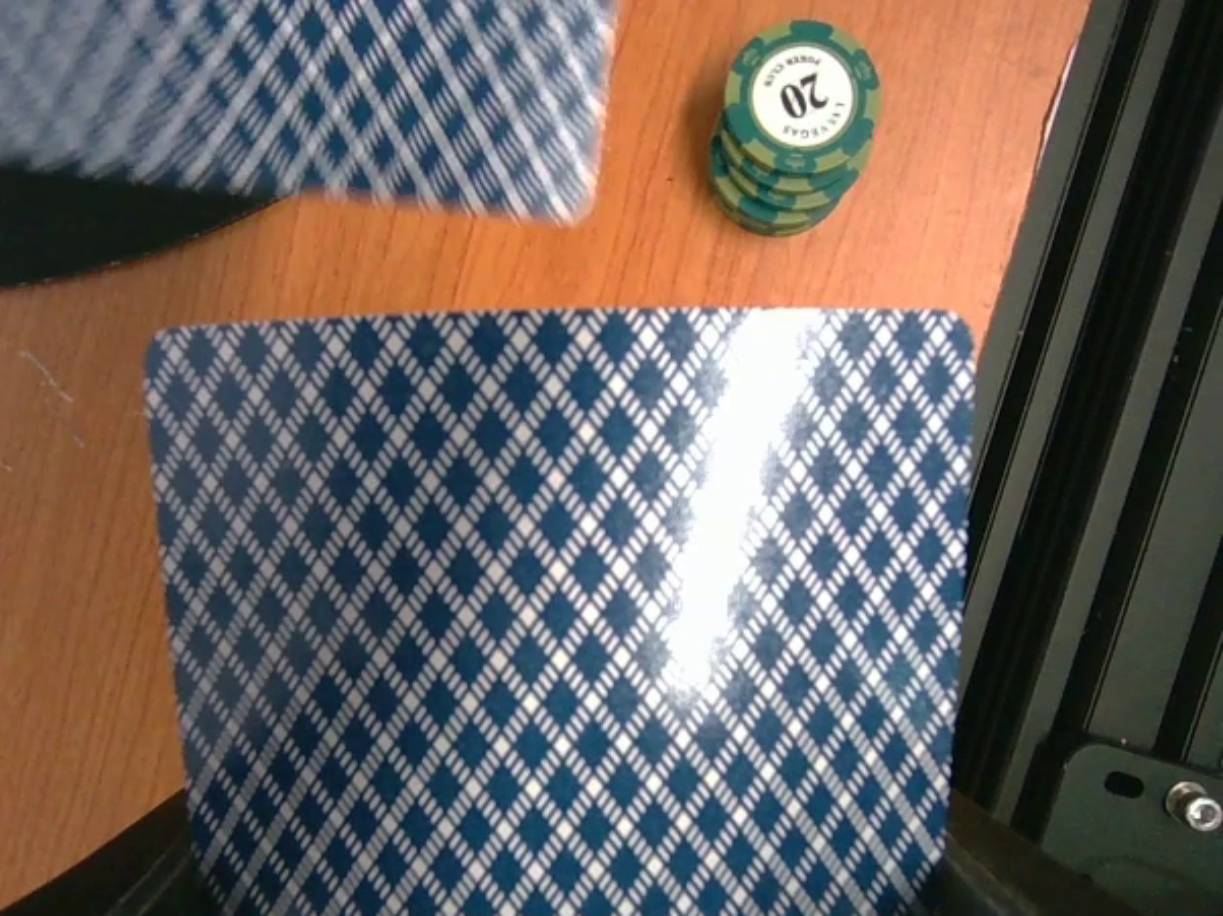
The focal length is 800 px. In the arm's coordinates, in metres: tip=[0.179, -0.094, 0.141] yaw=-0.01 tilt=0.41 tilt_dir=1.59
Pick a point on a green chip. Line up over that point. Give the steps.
Green chip: at (801, 110)
Where the gripper would land: (571, 777)
Offset right in the image ≈ 0.058 m
Offset up in the image ≈ 0.130 m
Image right, in the arm's axes = (cos(yaw), sin(yaw)) = (cos(-0.01), sin(-0.01)) = (1.000, -0.010)
Image up, in the arm's axes = (-sin(yaw), cos(yaw)) = (0.010, 1.000)
Move = offset right × image right + offset up × image up = 0.058 × (1.000, -0.010) + 0.130 × (0.010, 1.000) = (0.059, 0.129) m
New position = tip + move = (0.179, -0.094) + (0.059, 0.129) = (0.238, 0.035) m
Length of the move = √(0.059² + 0.129²) = 0.142 m
Lined up before the move (within 0.02 m)? 0.142 ≥ 0.02, so no
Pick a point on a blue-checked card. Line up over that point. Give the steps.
Blue-checked card: at (565, 608)
Where the gripper would land: (571, 777)
Offset right in the image ≈ 0.000 m
Offset up in the image ≈ 0.027 m
Image right, in the arm's axes = (cos(yaw), sin(yaw)) = (cos(-0.01), sin(-0.01)) = (1.000, -0.010)
Image up, in the arm's axes = (-sin(yaw), cos(yaw)) = (0.010, 1.000)
Move = offset right × image right + offset up × image up = 0.000 × (1.000, -0.010) + 0.027 × (0.010, 1.000) = (0.000, 0.027) m
New position = tip + move = (0.179, -0.094) + (0.000, 0.027) = (0.179, -0.067) m
Length of the move = √(0.000² + 0.027²) = 0.027 m
Lined up before the move (within 0.02 m)? 0.027 ≥ 0.02, so no
